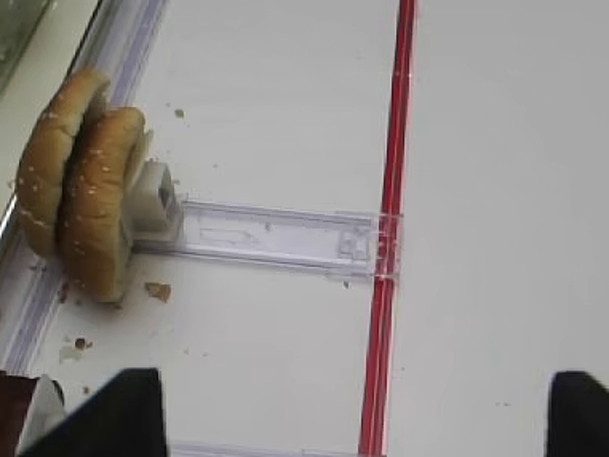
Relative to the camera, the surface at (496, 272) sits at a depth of 39.4 cm.
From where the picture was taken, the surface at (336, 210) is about 41.7 cm away.
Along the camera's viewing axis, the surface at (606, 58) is 48.6 cm out.
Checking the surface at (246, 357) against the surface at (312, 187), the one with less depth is the surface at (246, 357).
